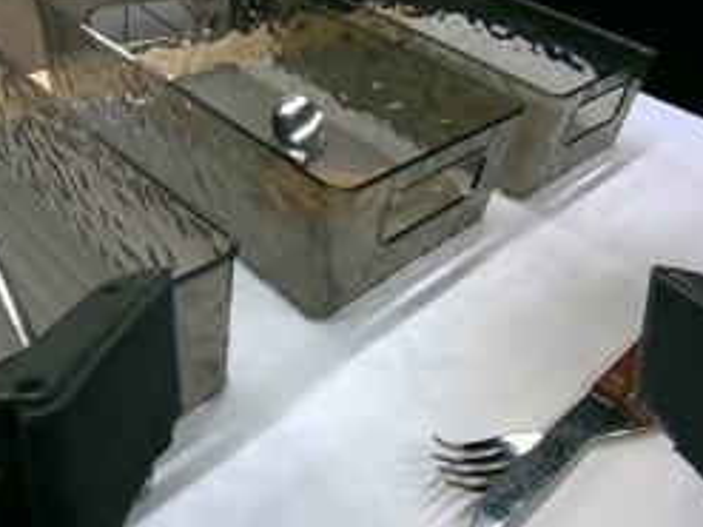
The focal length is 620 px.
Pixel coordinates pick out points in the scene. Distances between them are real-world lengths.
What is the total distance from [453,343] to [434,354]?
0.014 metres

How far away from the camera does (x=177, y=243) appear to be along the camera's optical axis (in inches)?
9.61

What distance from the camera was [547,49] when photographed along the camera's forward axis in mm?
504

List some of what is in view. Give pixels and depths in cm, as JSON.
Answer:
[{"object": "fork", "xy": [471, 457], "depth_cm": 24.9}]

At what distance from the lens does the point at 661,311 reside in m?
0.089

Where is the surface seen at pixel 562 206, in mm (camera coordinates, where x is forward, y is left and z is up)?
(410, -141, 38)

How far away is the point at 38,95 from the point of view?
283 millimetres

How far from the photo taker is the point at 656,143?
50.5 cm

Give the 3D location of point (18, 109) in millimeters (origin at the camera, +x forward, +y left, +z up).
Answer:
(306, 165, 76)

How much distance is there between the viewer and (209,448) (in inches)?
9.36

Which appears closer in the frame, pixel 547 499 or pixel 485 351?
pixel 547 499

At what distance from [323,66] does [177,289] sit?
29.2cm

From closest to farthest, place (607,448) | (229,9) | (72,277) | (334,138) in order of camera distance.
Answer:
(607,448)
(72,277)
(334,138)
(229,9)

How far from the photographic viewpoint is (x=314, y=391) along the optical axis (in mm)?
265

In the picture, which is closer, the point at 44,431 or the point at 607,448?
the point at 44,431

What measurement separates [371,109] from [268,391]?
0.764 ft

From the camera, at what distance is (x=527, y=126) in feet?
1.235

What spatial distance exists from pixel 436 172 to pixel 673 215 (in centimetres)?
22.2
